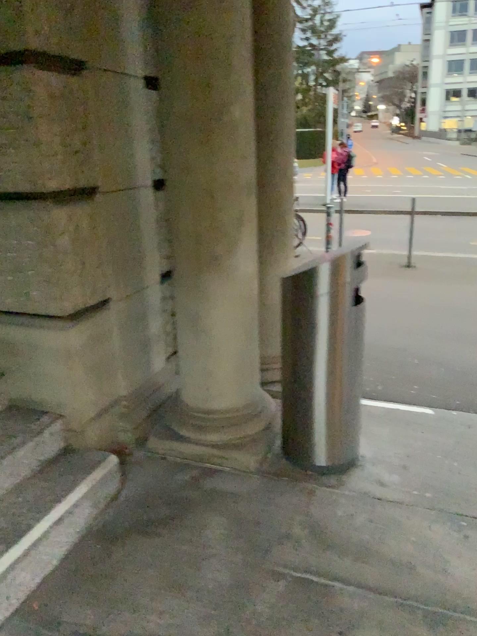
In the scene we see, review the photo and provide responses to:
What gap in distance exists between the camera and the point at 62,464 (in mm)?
2256

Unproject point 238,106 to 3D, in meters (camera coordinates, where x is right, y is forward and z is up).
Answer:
(0.00, 2.14, 0.83)

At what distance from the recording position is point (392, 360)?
4.09 m

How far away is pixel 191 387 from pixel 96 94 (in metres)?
1.38

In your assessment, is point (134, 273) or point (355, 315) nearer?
point (355, 315)

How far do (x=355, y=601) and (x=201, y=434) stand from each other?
1036 millimetres

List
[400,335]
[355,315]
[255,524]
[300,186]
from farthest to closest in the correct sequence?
[400,335]
[300,186]
[355,315]
[255,524]

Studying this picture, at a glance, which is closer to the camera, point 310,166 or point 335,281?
point 335,281

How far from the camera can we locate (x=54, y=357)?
2.34 m

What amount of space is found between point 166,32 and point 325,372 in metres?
1.57

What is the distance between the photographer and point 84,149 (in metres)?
2.17

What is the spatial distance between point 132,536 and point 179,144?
1.59 meters

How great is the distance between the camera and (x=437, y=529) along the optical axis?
80.4 inches

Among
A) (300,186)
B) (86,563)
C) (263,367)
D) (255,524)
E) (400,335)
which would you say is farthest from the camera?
(400,335)

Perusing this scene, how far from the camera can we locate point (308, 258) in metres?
3.05

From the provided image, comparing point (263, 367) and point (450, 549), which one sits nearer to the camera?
point (450, 549)

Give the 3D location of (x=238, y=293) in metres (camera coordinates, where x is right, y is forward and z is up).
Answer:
(0.00, 2.36, 0.08)

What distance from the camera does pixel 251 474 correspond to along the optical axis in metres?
2.42

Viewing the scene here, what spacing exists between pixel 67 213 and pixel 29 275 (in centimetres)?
32

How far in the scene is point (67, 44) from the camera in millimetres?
2059

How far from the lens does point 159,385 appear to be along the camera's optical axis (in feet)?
9.30

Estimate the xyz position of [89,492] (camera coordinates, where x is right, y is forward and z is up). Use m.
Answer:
(-0.59, 2.09, -0.72)

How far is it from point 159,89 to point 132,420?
162cm
